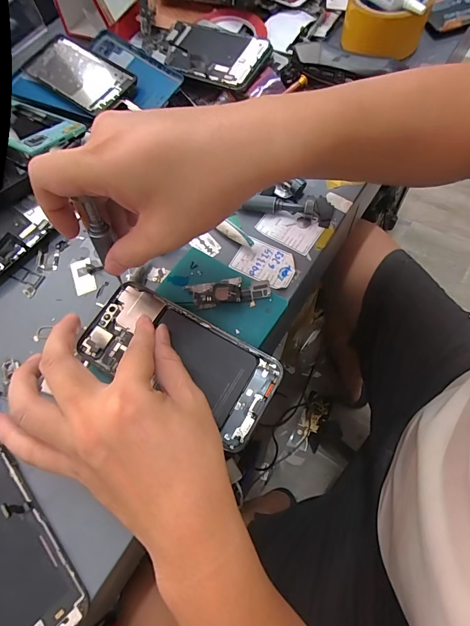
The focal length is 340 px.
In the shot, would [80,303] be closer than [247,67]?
Yes

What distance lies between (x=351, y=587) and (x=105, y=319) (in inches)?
16.61

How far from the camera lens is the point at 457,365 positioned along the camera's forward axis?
48.6 centimetres

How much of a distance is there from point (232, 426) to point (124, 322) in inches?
4.87

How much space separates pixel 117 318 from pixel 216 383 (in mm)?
103

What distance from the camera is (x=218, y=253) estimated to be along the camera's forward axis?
34.0 cm

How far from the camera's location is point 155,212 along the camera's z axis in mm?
199

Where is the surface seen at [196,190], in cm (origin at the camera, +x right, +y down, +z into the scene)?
(-2.1, -6.7, 18.9)

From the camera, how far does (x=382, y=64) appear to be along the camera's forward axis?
1.205 ft

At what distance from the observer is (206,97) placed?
1.343 ft

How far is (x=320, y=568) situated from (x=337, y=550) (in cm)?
3.3

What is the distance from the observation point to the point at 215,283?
30.2 cm

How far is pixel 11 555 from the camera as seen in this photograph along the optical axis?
24.8 cm

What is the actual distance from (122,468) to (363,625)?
0.385m

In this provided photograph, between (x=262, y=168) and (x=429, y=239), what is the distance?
1.140 metres

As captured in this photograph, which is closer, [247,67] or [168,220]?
[168,220]

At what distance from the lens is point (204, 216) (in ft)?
0.657

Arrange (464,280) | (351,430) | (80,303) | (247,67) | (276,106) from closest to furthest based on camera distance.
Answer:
(276,106) → (80,303) → (247,67) → (351,430) → (464,280)

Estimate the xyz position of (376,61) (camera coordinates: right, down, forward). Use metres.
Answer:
(0.153, -0.272, 0.372)

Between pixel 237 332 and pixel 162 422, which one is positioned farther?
pixel 237 332

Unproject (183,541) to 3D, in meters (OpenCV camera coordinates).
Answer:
(-0.028, 0.126, 0.189)

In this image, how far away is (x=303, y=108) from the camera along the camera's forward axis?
7.87 inches

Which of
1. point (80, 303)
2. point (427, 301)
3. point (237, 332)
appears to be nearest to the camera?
point (237, 332)
